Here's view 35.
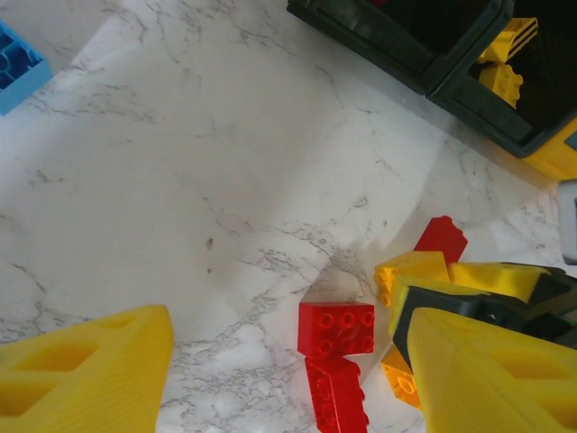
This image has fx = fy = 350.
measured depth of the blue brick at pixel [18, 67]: 0.165 meters
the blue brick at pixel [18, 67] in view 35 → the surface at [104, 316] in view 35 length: 0.129 meters
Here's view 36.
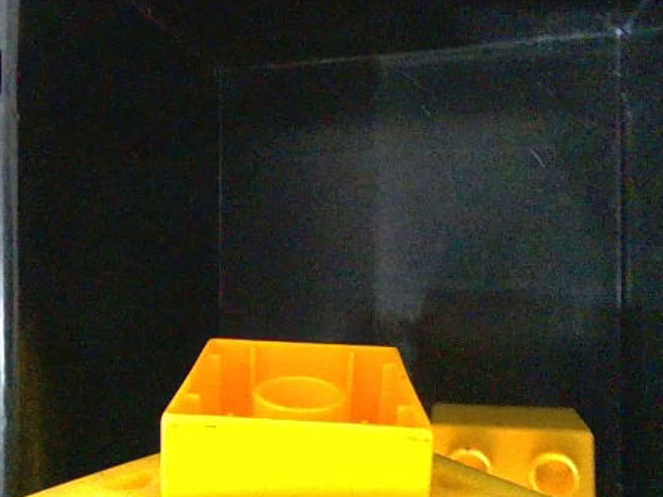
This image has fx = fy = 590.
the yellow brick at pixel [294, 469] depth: 0.067 meters
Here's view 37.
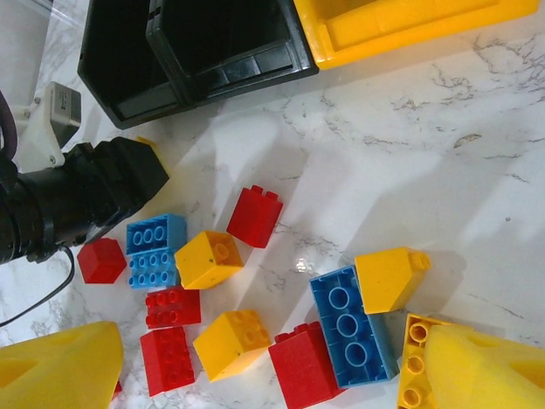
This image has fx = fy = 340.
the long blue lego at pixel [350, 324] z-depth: 0.202 meters
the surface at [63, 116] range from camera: 0.277 meters
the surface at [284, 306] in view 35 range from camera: 0.230 meters
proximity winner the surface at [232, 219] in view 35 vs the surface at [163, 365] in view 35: The surface at [163, 365] in view 35
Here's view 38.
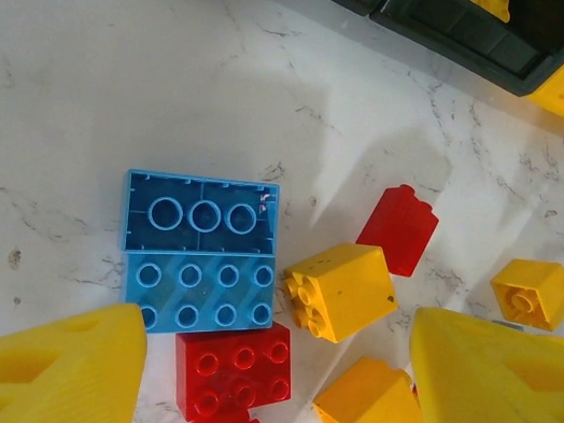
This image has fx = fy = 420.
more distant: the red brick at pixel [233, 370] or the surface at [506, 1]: The surface at [506, 1]
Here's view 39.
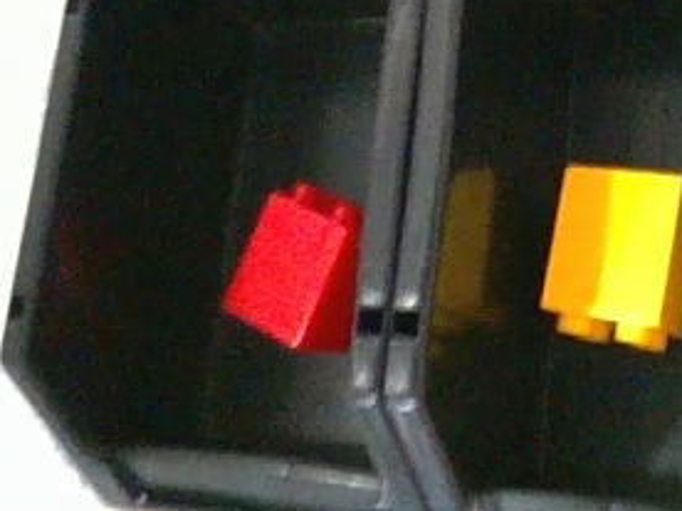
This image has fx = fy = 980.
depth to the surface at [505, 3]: 0.244 meters
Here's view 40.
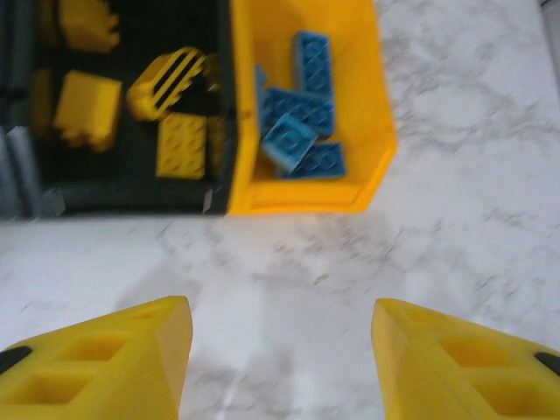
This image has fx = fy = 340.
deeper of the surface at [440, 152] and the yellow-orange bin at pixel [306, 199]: The surface at [440, 152]
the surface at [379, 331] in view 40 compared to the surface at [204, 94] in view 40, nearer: The surface at [379, 331] in view 40
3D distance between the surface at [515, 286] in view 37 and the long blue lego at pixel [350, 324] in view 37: 0.088 meters
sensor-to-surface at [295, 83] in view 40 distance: 0.314 meters
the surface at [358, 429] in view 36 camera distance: 0.067 meters
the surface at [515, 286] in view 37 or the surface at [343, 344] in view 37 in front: The surface at [515, 286] in view 37
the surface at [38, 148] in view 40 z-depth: 0.183 meters
